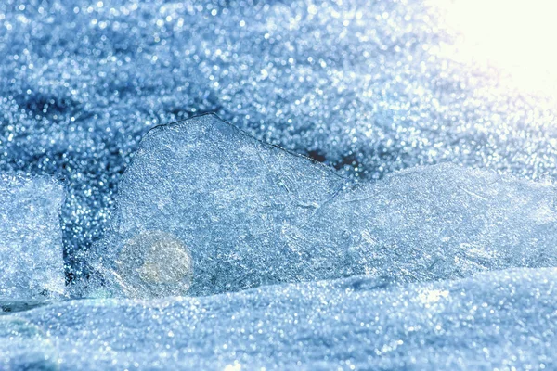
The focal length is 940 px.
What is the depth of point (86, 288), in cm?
56.9
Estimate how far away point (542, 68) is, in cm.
60.6
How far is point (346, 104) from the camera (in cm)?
59.1
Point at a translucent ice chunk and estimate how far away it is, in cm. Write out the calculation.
Pixel: (213, 211)
Edges: (109, 234), (344, 182)
Span in pixels = √((344 − 109)² + (234 − 182)²) = 241 px
Real span ≈ 15.0 cm
Distance from the camera = focal length × real span / span in pixels = 940 × 15.0 / 241 = 58.5 cm
